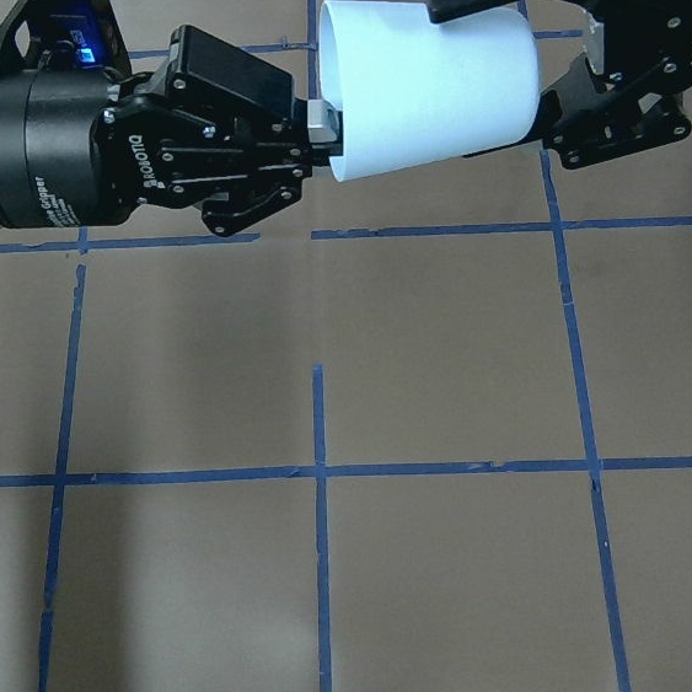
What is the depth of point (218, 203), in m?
0.436
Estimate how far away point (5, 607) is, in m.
0.750
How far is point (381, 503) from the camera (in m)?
0.771
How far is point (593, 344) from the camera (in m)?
0.825
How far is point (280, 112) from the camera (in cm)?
37.6
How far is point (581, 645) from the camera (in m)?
0.715
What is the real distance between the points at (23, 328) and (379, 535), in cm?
40.1
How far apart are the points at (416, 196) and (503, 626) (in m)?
0.415
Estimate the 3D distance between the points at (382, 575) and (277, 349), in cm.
22.6
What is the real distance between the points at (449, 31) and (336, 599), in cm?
55.3
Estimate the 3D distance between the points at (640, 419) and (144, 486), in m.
0.460
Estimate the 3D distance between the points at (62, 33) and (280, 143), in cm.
13.7
